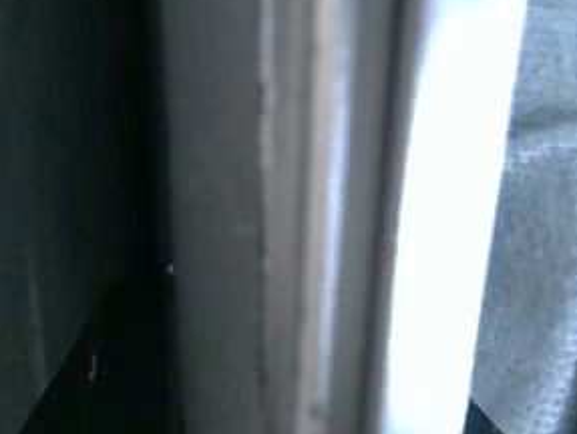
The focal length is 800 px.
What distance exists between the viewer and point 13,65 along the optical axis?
72mm

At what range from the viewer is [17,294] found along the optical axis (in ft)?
0.27

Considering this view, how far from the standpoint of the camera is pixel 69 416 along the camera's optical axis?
6.5 centimetres

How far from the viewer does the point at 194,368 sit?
2.46 inches

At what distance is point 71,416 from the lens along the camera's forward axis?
0.212 ft

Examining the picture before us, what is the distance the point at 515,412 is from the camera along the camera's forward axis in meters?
0.10

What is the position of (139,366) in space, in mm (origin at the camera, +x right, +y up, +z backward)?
(-13, -13, -68)

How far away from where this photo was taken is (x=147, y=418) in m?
0.06

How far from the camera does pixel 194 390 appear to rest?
0.06 meters

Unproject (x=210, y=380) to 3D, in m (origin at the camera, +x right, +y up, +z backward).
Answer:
(-0.006, -0.012, -0.059)

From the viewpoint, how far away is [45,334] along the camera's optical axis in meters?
0.09
